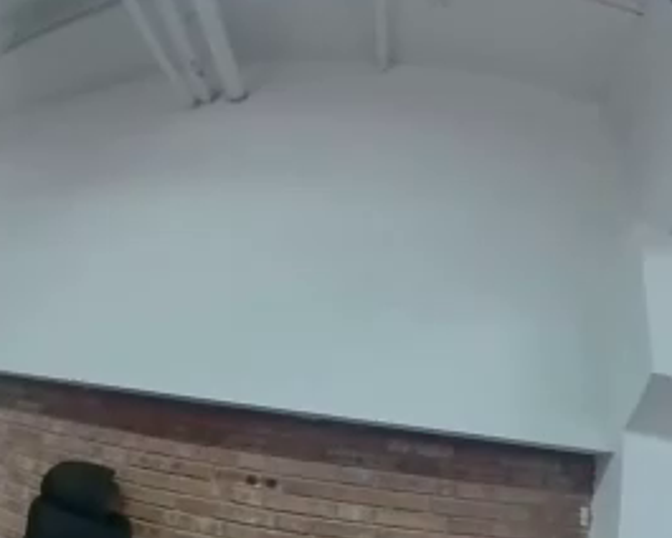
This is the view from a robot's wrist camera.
Input: The brick wall located at x=381, y=503 is it farther from camera than pixel x=576, y=178? Format: JSON
Output: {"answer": false}
Input: Distance of pixel x=396, y=211 from camera < 2 meters? Format: JSON
Output: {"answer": true}
Input: Based on this photo, what's the distance between pixel x=576, y=178 and the brick wall located at x=381, y=503 in metres? No need to be exact. Format: JSON
Output: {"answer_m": 1.3}
Input: What's the z-distance of pixel x=252, y=272 from the camera in metres? No need to be exact. Format: JSON
Output: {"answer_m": 1.3}
Input: When you look at this picture and think about how far things are from the camera, which would you say is nearer, pixel x=417, y=272 or pixel x=594, y=153? Format: JSON
Output: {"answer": "pixel x=417, y=272"}
Input: What's the camera depth reading for pixel x=178, y=381 in metres? No need to be exact. Format: JSON
Output: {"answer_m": 1.2}
Input: Range to pixel x=414, y=293 in metres? No need to be exact. Format: JSON
Output: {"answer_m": 1.1}
